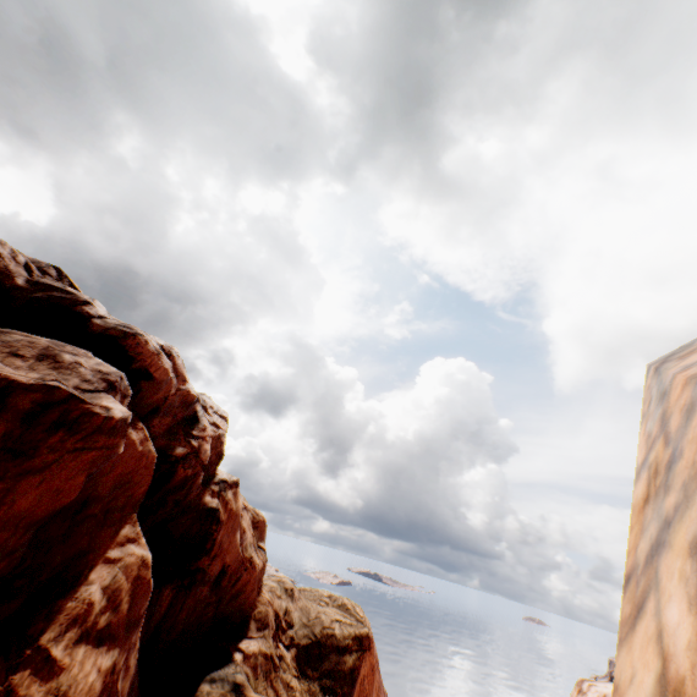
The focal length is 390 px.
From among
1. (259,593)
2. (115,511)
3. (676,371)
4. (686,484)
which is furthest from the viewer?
(259,593)

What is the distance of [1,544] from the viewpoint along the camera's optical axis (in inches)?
262

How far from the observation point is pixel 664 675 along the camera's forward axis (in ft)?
8.37

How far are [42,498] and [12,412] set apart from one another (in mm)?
1718

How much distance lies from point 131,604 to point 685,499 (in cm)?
1157

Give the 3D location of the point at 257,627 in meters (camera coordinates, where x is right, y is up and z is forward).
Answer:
(-4.16, -12.63, 17.73)

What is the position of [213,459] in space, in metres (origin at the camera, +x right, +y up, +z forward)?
(-6.05, -4.93, 17.33)

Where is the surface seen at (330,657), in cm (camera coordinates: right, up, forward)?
(-93, -1536, 1962)

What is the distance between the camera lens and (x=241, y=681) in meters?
14.2

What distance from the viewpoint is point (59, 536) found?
8.72 m

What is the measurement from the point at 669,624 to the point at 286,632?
22.2m

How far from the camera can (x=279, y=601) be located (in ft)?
70.7

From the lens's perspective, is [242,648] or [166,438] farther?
[242,648]

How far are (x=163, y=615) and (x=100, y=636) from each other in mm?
5862

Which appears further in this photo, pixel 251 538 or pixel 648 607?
pixel 251 538

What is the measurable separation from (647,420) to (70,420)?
9336mm

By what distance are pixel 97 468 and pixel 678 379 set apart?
33.0 feet

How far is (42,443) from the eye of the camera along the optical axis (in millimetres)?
6855

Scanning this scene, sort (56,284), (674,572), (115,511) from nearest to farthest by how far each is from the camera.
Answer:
(674,572)
(115,511)
(56,284)

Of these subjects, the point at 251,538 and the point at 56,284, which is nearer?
the point at 56,284

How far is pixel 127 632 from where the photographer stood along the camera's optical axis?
9433mm

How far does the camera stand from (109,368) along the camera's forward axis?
9476mm

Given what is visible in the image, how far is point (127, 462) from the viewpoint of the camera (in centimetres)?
1039
